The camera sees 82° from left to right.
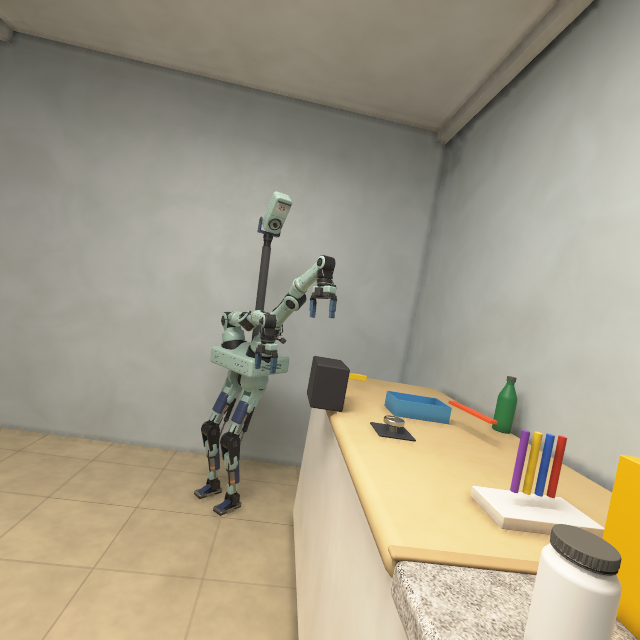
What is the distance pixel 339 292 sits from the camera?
2.77m

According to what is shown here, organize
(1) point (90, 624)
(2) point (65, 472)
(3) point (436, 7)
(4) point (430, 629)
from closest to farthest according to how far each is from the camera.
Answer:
(4) point (430, 629)
(1) point (90, 624)
(3) point (436, 7)
(2) point (65, 472)

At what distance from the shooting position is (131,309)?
263.3 centimetres

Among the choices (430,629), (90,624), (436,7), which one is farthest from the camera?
(436,7)

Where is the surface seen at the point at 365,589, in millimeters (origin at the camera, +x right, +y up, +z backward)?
(93, -550, -747)

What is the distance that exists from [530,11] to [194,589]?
2.88 meters

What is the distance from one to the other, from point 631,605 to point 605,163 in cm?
134.2

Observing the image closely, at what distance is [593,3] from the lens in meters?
1.48

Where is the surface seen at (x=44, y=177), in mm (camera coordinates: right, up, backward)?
(-1904, 985, -2531)

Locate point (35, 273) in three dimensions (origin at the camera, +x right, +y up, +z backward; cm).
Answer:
(-198.7, 32.5, -255.8)

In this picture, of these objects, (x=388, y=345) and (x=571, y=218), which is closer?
(x=571, y=218)

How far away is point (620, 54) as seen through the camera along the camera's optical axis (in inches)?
50.94

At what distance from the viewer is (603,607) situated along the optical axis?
36.2 centimetres

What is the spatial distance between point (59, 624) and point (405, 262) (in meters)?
2.65

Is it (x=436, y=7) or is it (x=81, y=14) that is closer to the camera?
(x=436, y=7)

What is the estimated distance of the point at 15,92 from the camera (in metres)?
2.48

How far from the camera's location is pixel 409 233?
2802mm

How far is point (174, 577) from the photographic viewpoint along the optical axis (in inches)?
61.16

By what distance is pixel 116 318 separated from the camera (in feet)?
8.62

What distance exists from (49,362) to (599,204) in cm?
325.6

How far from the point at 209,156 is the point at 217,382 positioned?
164.1 centimetres

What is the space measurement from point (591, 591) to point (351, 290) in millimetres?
2468

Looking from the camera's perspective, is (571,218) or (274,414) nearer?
(571,218)
